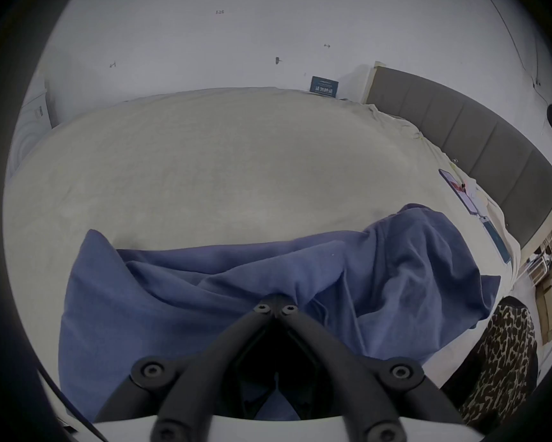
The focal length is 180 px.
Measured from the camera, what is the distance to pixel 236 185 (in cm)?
21.2

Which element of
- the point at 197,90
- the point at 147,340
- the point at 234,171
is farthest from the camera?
the point at 197,90

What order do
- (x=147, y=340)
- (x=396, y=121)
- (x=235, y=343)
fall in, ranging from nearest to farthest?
(x=235, y=343) → (x=147, y=340) → (x=396, y=121)

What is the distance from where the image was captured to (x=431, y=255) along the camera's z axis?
0.134m

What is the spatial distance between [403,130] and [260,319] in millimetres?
834

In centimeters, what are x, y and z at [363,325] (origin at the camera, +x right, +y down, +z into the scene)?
(6.5, 7.9, 11.2)

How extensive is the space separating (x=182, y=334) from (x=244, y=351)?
0.073 metres

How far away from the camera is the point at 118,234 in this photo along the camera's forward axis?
5.61 inches

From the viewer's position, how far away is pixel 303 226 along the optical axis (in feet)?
0.612

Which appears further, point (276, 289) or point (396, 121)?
point (396, 121)

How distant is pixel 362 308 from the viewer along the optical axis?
5.26 inches

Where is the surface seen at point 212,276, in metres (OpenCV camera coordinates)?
(-0.047, 0.040, 0.124)

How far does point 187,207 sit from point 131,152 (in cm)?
19.6

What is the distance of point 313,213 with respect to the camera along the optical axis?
20.0 centimetres

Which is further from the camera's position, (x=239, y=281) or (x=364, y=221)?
(x=364, y=221)

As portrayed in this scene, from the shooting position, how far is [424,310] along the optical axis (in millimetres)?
114

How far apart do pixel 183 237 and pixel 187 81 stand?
1045 mm

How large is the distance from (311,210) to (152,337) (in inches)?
7.72

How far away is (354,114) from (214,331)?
755 millimetres

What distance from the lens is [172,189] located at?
0.633ft

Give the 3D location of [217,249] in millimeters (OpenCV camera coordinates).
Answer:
(-48, 24, 143)

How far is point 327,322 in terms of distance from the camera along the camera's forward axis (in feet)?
0.397

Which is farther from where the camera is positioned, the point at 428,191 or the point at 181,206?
the point at 428,191
